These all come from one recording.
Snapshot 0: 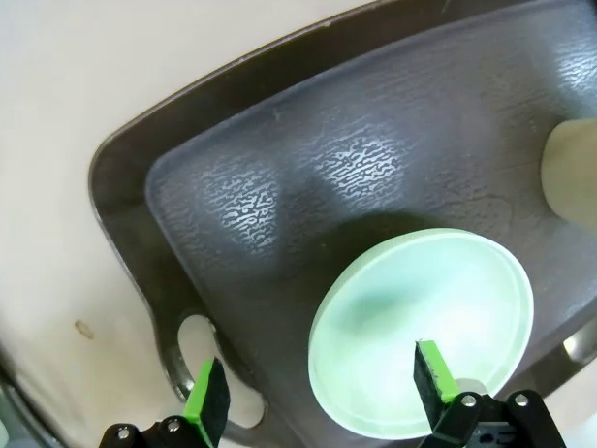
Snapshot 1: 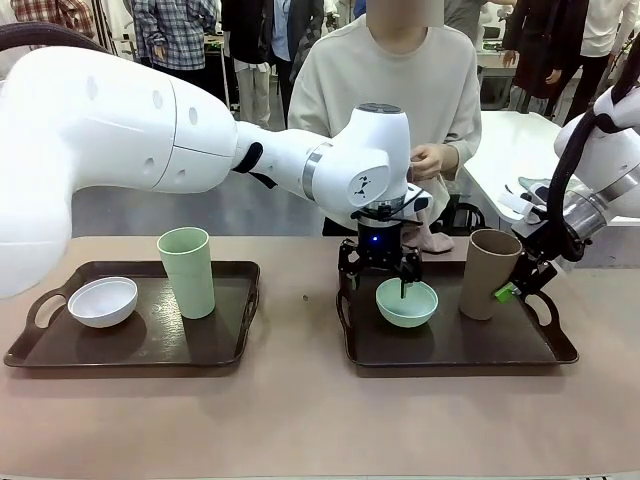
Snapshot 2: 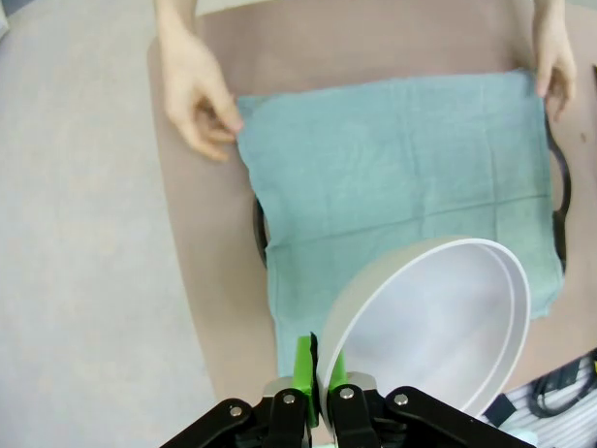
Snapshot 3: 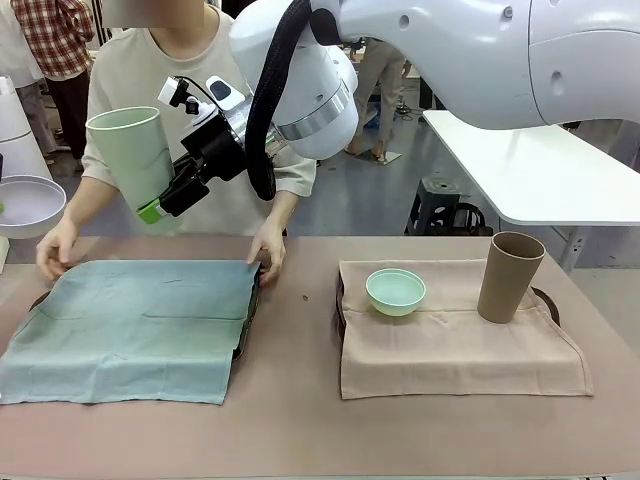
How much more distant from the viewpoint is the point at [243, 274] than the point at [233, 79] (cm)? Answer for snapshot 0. 2.5cm.
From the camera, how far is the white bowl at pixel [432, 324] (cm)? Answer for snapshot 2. 16.8cm.
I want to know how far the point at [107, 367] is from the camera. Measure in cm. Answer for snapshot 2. 103.0cm.
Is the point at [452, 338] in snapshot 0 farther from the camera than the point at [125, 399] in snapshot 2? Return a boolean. False
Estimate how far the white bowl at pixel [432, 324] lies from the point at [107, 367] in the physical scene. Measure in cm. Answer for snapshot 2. 121.7cm.
